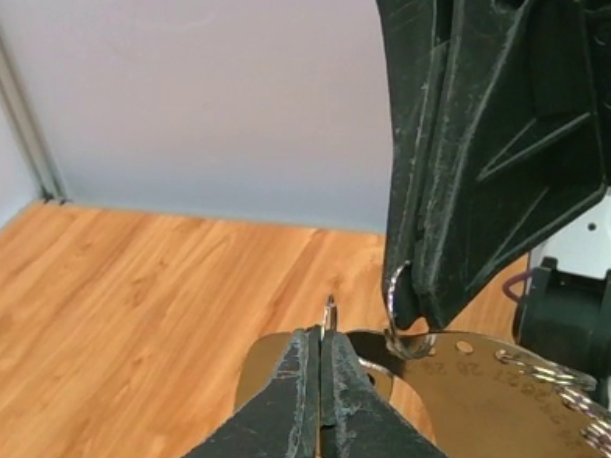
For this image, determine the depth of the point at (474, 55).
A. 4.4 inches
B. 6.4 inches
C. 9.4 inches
B
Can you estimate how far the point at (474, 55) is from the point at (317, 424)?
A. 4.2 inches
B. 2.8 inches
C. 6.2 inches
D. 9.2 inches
A
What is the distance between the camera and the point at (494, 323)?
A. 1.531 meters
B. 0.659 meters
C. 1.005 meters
B
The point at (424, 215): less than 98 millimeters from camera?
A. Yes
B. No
B
